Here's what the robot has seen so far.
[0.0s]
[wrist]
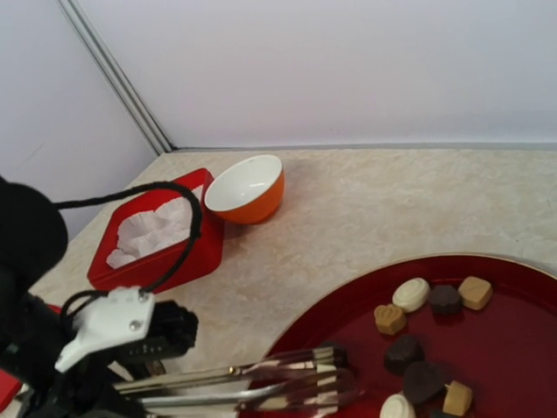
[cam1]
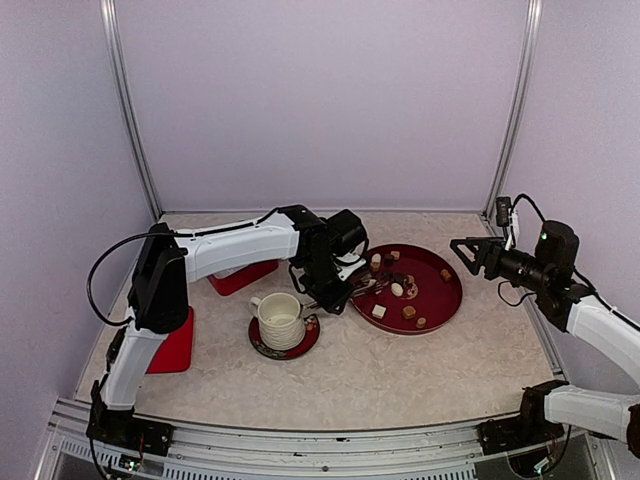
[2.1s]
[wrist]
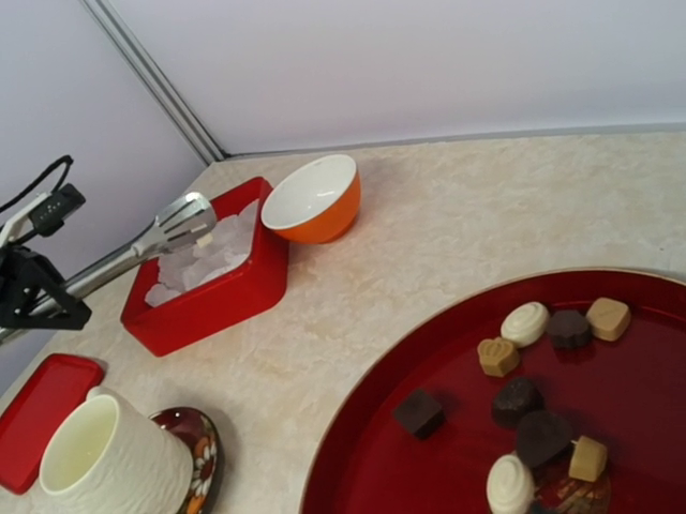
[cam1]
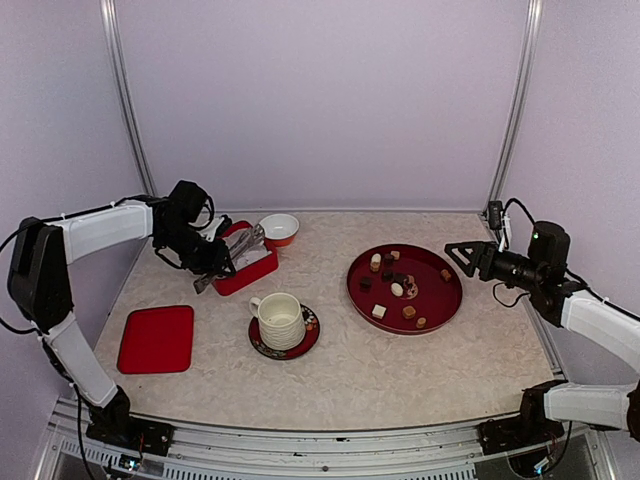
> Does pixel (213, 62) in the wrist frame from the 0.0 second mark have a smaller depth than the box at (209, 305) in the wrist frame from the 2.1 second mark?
No.
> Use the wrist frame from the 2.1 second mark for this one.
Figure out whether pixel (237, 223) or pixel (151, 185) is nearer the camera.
Pixel (237, 223).
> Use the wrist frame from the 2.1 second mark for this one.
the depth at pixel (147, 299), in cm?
63.1 cm.
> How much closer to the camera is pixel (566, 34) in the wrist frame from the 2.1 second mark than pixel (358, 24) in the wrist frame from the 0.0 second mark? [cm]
7.2 cm.
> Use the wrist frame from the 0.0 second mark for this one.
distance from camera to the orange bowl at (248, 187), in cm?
63.5 cm.
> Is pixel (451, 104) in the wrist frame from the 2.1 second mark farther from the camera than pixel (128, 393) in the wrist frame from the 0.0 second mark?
Yes.
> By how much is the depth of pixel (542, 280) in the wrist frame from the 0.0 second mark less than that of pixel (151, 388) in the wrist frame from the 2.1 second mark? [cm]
23.6 cm.
